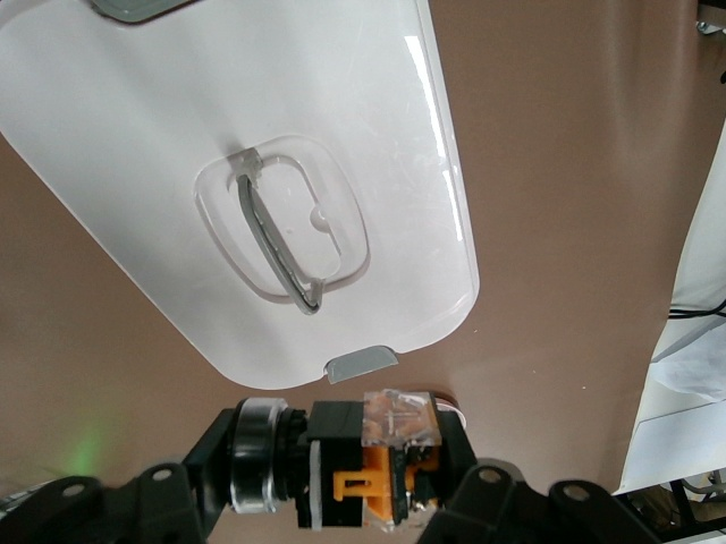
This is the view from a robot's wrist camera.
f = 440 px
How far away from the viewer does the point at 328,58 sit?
228 mm.
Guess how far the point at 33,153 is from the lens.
238 mm.
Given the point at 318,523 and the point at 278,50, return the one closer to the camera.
The point at 318,523.
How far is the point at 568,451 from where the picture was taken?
909 mm.
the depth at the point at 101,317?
512 mm.
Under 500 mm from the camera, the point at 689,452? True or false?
False.
